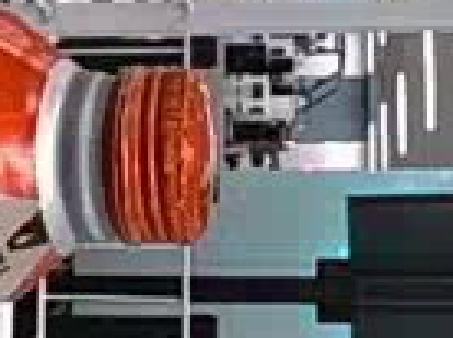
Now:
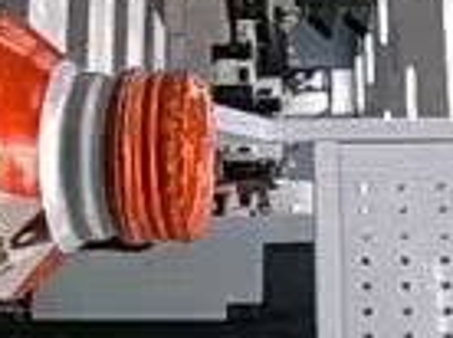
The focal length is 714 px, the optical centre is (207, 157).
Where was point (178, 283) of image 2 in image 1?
[230, 240]
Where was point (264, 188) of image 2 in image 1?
[274, 150]
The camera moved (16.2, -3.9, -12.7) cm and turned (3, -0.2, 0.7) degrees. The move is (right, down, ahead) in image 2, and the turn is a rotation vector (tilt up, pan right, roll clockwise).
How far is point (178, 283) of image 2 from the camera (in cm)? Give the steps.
In image 1: (230, 240)
Lens distortion: small
Without the rotation = (230, 240) rotated by (-3, 0.2, -0.7) degrees = (234, 278)
Shift in x = 234 − 178 = 56 px
Pixels from centre = 234 − 207 = 27 px
Depth = (focal length × move right − pixels from centre × move ahead) ÷ shift = (714 × 16.2 − 27 × (-12.7)) ÷ 56 = (11566.8 − (-342.9)) ÷ 56 = 11909.7 ÷ 56 = 212.7 cm
